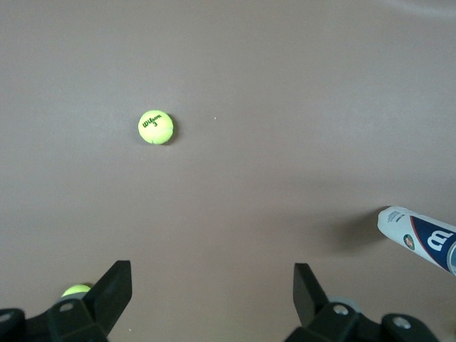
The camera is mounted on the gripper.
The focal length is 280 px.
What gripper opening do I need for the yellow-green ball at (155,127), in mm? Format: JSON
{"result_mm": 67}
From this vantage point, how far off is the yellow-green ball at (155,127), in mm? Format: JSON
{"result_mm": 544}
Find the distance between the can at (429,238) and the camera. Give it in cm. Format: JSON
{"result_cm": 46.2}
